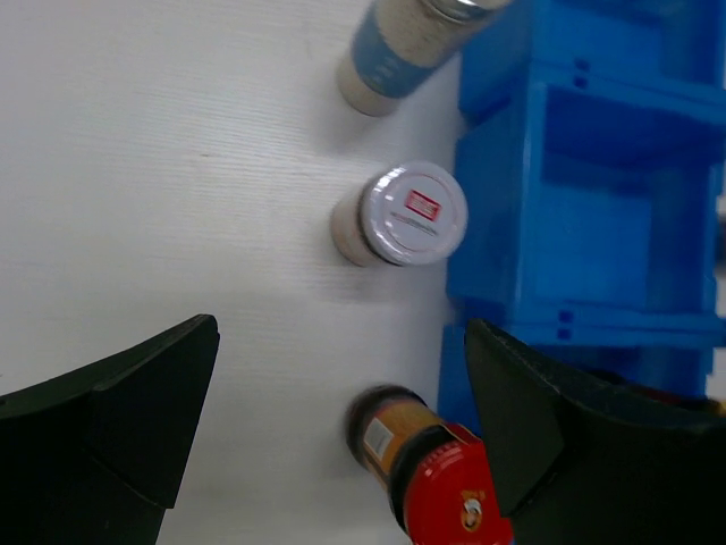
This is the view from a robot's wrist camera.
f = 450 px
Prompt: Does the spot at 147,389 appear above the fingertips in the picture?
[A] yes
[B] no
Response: [B]

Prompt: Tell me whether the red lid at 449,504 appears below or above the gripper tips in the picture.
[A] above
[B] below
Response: [B]

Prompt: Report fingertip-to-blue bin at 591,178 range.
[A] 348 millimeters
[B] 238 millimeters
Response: [A]

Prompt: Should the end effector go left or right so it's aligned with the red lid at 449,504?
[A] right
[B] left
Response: [A]

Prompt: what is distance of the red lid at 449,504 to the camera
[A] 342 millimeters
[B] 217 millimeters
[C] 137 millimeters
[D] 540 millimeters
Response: [B]

